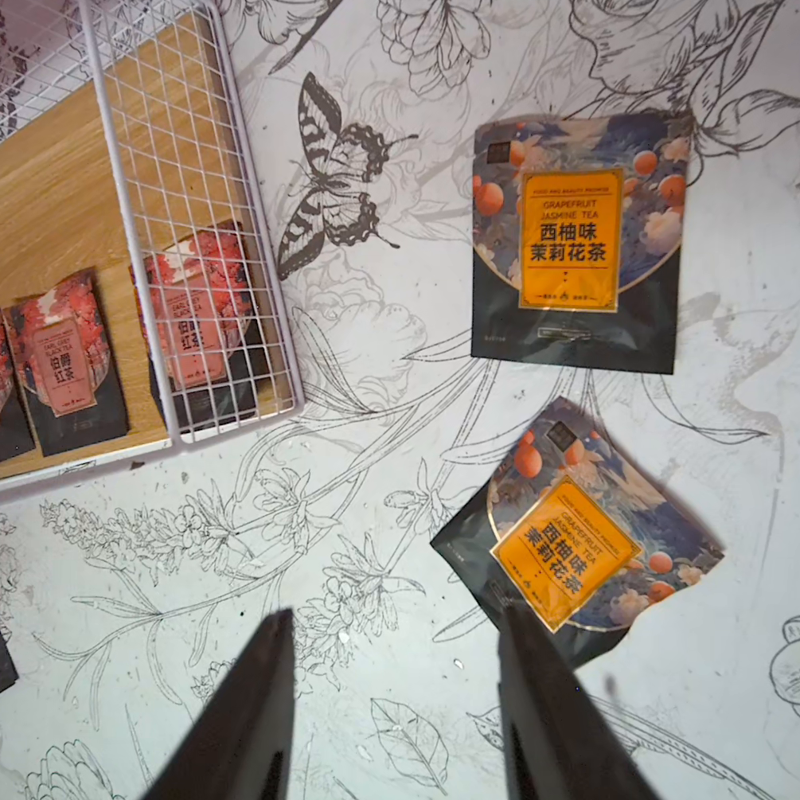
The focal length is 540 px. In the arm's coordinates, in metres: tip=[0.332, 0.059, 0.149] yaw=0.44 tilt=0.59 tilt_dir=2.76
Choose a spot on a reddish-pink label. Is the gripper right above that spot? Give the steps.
Reddish-pink label: pixel (61, 367)
Spot straight below the gripper: (537, 458)
Offset right in the image: about -0.273 m
Offset up in the image: about 0.024 m
Image right, in the arm's axes = (cos(yaw), sin(yaw)) = (cos(0.44), sin(0.44)) = (0.905, 0.426)
Image up, in the arm's axes = (-sin(yaw), cos(yaw)) = (-0.426, 0.905)
Move = offset right * image right + offset up * image up = -0.273 * (0.905, 0.426) + 0.024 * (-0.426, 0.905) = (-0.257, -0.095) m
Target = tip + move = (0.332, 0.059) + (-0.257, -0.095) = (0.075, -0.036) m
Length of the move = sqrt((-0.257)^2 + (-0.095)^2) = 0.274 m
Lined up (within 0.02 m)? 0.274 >= 0.02, so no
